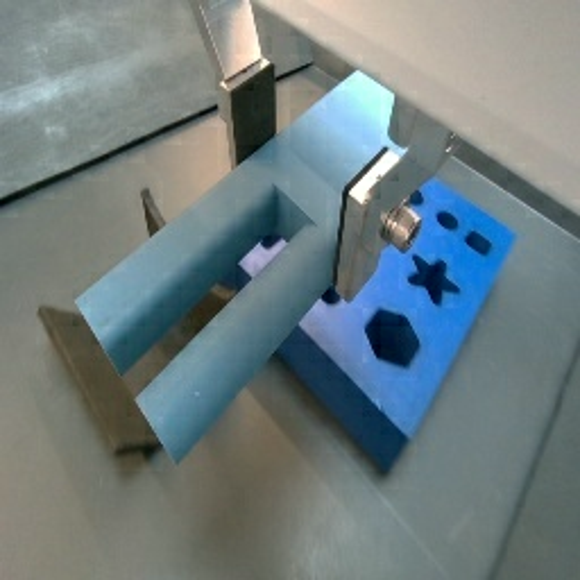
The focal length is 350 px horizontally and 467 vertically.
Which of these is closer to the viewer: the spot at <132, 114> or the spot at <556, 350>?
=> spot at <556, 350>
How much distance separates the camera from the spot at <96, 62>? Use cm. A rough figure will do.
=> 43
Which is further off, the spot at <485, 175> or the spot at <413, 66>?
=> spot at <485, 175>
